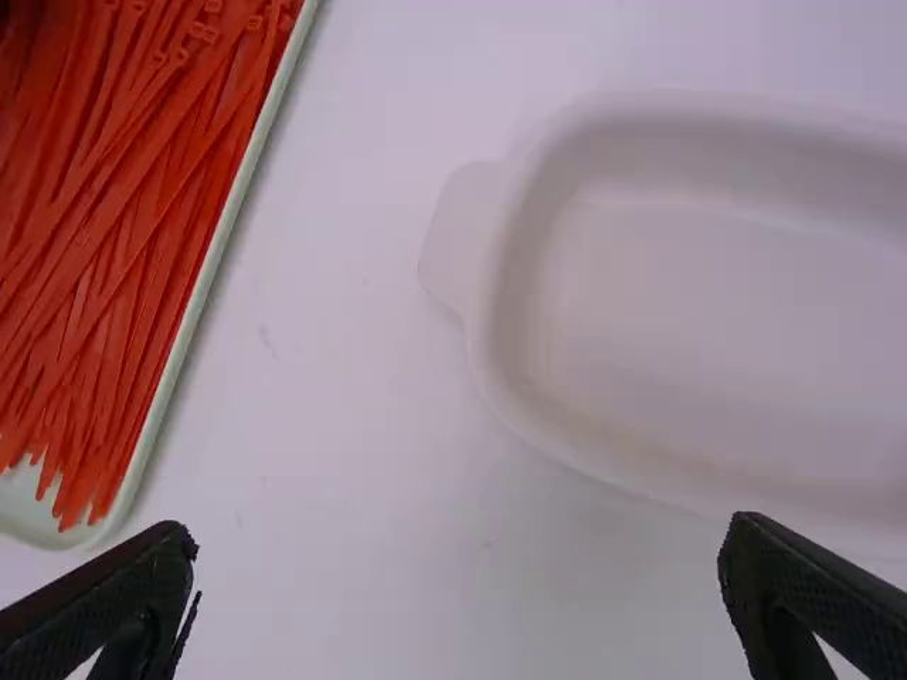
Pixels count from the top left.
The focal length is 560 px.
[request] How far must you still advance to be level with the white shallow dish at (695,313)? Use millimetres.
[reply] approximately 141 mm
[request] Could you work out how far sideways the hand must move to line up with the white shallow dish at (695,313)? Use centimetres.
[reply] right by 10 cm
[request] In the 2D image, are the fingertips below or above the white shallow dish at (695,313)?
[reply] below
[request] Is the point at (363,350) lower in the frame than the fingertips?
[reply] no
